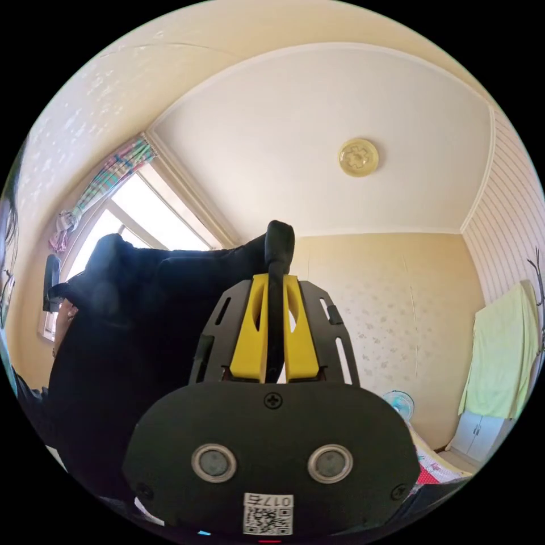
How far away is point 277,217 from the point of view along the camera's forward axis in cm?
196.9
